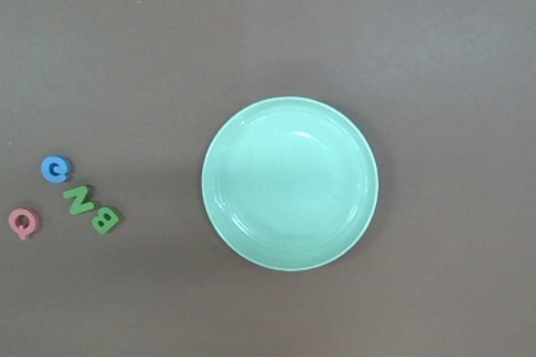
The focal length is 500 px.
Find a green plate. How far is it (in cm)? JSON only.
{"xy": [291, 184], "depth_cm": 57.3}
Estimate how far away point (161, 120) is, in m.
0.57
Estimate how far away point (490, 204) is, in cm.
57.8
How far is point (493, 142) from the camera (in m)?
0.56
